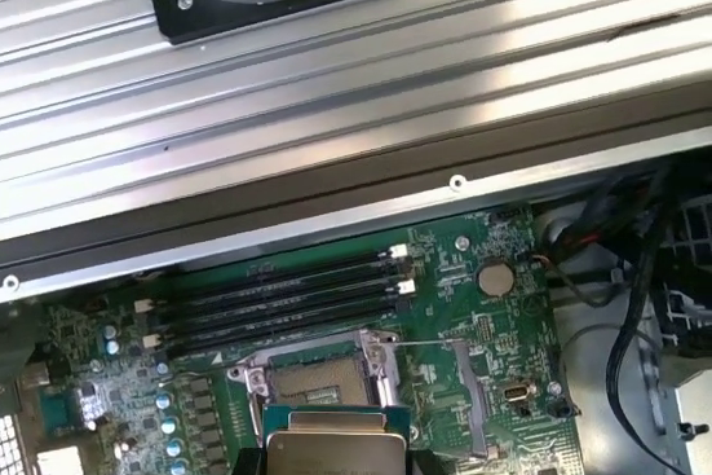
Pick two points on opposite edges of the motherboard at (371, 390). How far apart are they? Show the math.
Real span: about 28.2 cm
Edges: (98, 441), (557, 357)
Span in the image = sqrt((557 - 98)^2 + (441 - 357)^2) = 467 px
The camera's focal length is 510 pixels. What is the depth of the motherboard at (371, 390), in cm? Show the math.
Distance = focal length * real span / span in the image = 510 * 28.2 / 467 = 30.8 cm
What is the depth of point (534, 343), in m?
0.300
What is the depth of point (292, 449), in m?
0.141
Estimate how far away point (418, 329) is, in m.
0.303
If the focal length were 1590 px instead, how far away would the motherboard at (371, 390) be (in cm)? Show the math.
Distance = focal length * real span / span in the image = 1590 * 28.2 / 467 = 96.0 cm
